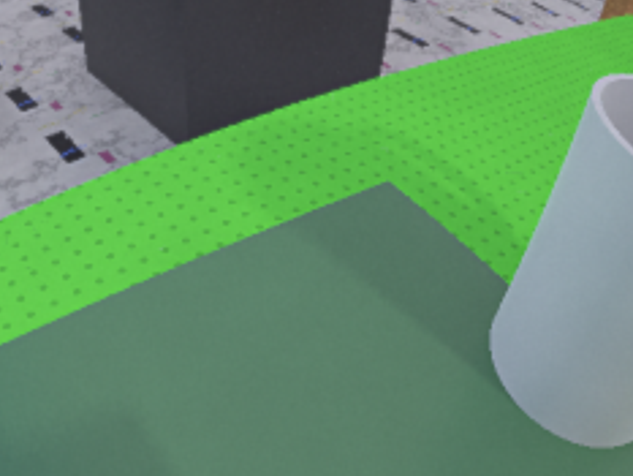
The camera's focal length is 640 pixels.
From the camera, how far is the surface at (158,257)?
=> 265 millimetres
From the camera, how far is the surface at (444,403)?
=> 225 millimetres
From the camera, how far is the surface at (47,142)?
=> 1491 millimetres
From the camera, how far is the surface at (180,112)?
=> 1426 millimetres
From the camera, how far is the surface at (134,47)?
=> 1472 millimetres
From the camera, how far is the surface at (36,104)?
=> 1626 millimetres
